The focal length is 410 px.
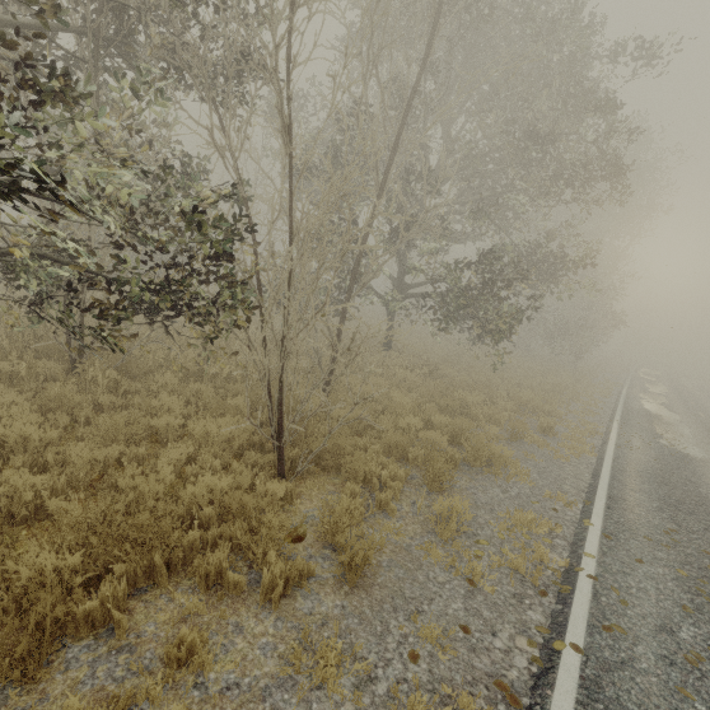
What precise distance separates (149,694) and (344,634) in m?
1.65

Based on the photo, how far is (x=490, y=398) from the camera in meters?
14.2

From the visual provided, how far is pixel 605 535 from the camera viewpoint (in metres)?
6.35

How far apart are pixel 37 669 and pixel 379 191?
9975 mm

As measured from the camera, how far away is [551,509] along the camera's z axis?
23.6 feet

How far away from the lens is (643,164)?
2760 cm

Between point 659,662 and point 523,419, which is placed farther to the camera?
point 523,419

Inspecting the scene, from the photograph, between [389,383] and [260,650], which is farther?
[389,383]

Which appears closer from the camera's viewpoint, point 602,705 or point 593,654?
point 602,705

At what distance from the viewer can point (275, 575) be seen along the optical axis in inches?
157

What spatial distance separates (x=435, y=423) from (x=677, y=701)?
20.9 ft

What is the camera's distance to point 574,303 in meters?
27.7

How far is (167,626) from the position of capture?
350 cm

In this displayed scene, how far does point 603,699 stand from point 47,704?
4.43 m

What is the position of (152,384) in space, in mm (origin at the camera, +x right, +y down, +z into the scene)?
(-4141, 635, 8432)

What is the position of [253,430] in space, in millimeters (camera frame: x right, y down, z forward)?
(-1798, 1373, 7289)

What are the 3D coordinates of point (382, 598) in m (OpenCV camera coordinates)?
(0.30, 2.64, 4.31)

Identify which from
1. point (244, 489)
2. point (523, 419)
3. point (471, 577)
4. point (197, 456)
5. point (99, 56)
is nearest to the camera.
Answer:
point (471, 577)

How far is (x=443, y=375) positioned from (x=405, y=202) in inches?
308

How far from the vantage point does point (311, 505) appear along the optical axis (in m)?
5.80

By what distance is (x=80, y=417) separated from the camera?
6.64 metres

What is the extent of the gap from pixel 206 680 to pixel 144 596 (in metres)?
1.09

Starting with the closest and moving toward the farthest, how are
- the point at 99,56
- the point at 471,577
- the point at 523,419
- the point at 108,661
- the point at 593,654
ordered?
the point at 108,661 < the point at 593,654 < the point at 471,577 < the point at 99,56 < the point at 523,419
